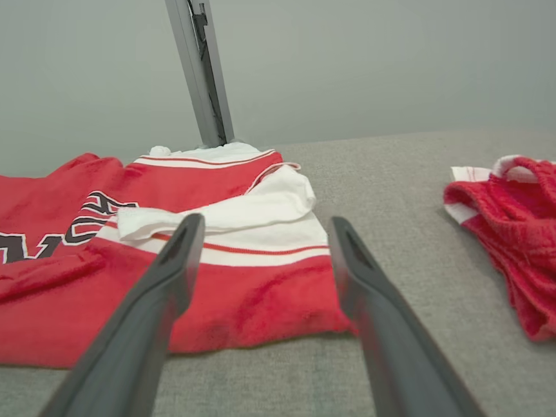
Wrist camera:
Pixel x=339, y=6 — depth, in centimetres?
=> 54.3 centimetres
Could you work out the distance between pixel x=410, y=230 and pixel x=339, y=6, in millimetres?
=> 483 millimetres
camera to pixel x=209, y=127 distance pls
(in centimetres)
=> 67.0 centimetres
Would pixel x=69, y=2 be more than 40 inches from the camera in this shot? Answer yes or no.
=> no
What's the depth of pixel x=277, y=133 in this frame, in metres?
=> 0.673 metres
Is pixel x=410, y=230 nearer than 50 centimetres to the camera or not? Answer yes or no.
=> yes
